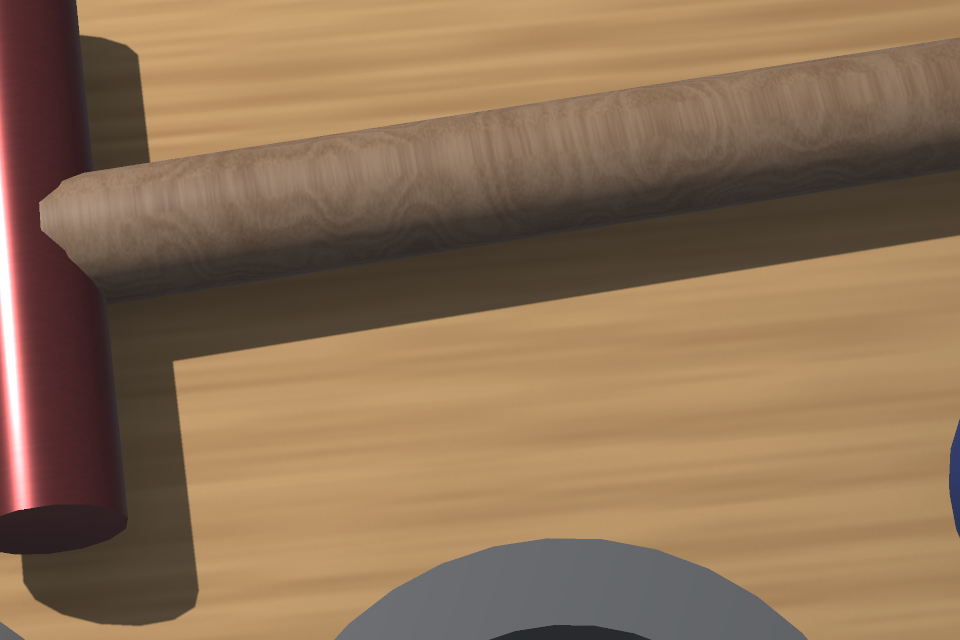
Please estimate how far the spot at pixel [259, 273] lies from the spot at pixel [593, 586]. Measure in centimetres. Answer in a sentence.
The Euclidean distance from the spot at pixel [259, 273] to the spot at pixel [593, 586] measures 8.7 cm.

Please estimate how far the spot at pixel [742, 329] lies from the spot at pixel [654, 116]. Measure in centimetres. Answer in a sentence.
The Euclidean distance from the spot at pixel [742, 329] to the spot at pixel [654, 116] measures 4.4 cm.

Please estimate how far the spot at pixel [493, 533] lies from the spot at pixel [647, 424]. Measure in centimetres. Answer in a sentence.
The Euclidean distance from the spot at pixel [493, 533] to the spot at pixel [647, 424] measures 3.5 cm.

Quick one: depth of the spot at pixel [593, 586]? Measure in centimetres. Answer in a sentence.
From the viewpoint of this photo, the spot at pixel [593, 586] is 31.9 cm away.

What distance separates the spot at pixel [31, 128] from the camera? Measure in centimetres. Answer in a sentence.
The spot at pixel [31, 128] is at a depth of 35.3 cm.

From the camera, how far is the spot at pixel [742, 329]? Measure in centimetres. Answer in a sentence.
The camera sees the spot at pixel [742, 329] at a depth of 36.3 cm.

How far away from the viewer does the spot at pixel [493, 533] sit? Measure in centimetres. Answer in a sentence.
The distance between the camera and the spot at pixel [493, 533] comes out to 34.8 cm.

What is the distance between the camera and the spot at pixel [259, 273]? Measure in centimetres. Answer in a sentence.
In camera coordinates, the spot at pixel [259, 273] has a depth of 35.4 cm.

